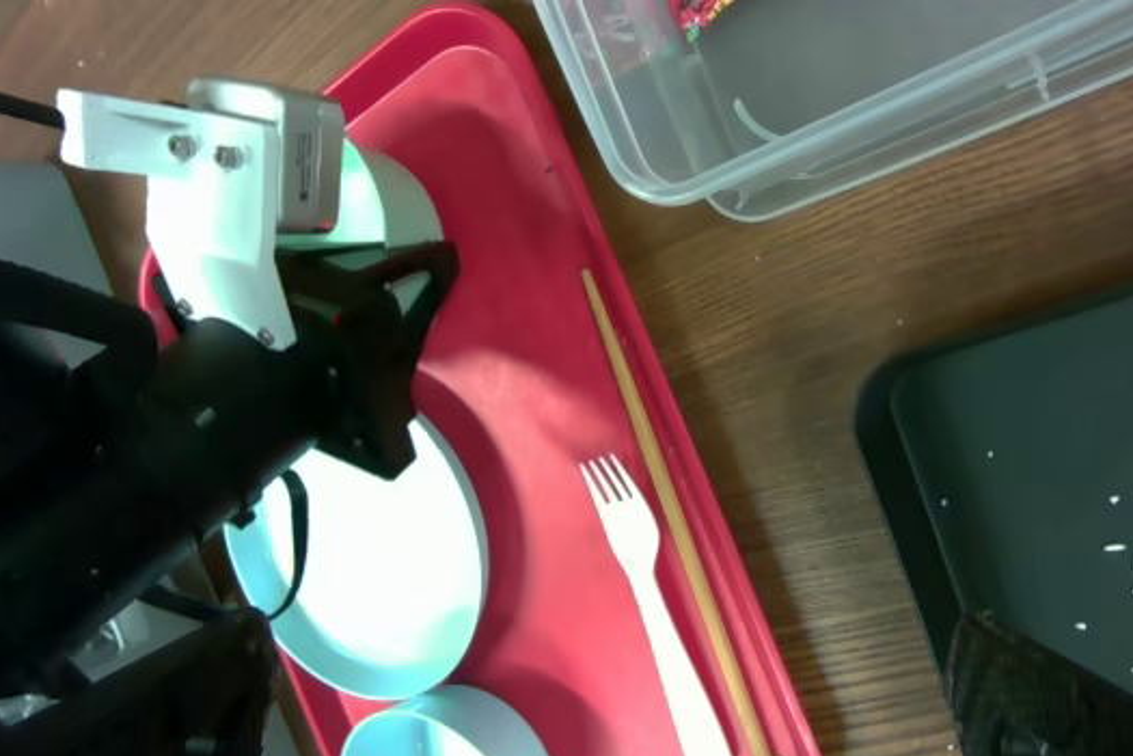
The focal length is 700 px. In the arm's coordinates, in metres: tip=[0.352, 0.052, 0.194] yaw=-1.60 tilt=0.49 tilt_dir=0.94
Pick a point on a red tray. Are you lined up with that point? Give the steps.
Red tray: at (447, 106)
Going straight down, the gripper lands at: (818, 401)
Gap right in the image ≈ -0.174 m
Gap up in the image ≈ 0.127 m
Image right, in the arm's axes = (cos(yaw), sin(yaw)) = (cos(-1.60), sin(-1.60)) = (-0.029, -1.000)
Image up, in the arm's axes = (-sin(yaw), cos(yaw)) = (1.000, -0.029)
Move = gap right × image right + gap up × image up = -0.174 × (-0.029, -1.000) + 0.127 × (1.000, -0.029) = (0.132, 0.170) m
Goal = tip + move = (0.352, 0.052) + (0.132, 0.170) = (0.484, 0.222) m
Distance to move = √(0.132² + 0.170²) = 0.215 m
Lined up (within 0.02 m)? 0.215 ≥ 0.02, so no
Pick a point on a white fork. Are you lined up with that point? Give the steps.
White fork: at (624, 510)
Going straight down, the gripper lands at: (818, 401)
Gap right in the image ≈ -0.081 m
Gap up in the image ≈ -0.055 m
Image right, in the arm's axes = (cos(yaw), sin(yaw)) = (cos(-1.60), sin(-1.60)) = (-0.029, -1.000)
Image up, in the arm's axes = (-sin(yaw), cos(yaw)) = (1.000, -0.029)
Move = gap right × image right + gap up × image up = -0.081 × (-0.029, -1.000) + (-0.055) × (1.000, -0.029) = (-0.053, 0.083) m
Goal = tip + move = (0.352, 0.052) + (-0.053, 0.083) = (0.299, 0.135) m
Distance to move = √((-0.053)² + 0.083²) = 0.098 m
Lined up (within 0.02 m)? 0.098 ≥ 0.02, so no
